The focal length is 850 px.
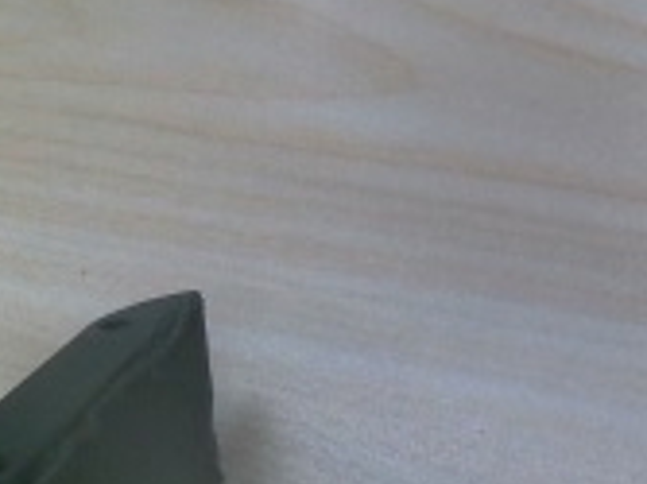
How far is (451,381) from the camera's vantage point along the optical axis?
0.128 m

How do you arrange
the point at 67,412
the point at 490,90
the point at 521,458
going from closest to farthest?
the point at 67,412, the point at 521,458, the point at 490,90

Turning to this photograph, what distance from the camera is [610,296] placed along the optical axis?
131 millimetres

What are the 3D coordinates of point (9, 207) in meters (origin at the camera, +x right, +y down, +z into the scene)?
(-0.054, -0.006, 0.162)

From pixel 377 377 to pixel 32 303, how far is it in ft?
0.202

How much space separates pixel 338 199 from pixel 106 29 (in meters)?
0.067

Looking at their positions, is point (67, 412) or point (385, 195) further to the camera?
point (385, 195)

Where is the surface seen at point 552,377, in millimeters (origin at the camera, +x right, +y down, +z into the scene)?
(35, 21, 126)

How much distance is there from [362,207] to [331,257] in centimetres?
1.1

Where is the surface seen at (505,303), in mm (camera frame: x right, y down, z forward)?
(30, 10, 134)

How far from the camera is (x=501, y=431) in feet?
0.402

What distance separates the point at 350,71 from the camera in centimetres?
16.7

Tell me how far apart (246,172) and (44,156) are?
38mm

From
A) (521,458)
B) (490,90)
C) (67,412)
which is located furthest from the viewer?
(490,90)

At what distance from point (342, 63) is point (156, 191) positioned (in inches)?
1.70

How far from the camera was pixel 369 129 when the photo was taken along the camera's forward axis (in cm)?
15.8

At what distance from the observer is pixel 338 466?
0.124 m

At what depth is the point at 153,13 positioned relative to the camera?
184 millimetres

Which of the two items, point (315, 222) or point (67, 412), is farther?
point (315, 222)

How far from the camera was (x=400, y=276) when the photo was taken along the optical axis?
140 millimetres

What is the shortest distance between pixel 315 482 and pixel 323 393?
1.4 centimetres

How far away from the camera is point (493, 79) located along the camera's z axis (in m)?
0.161
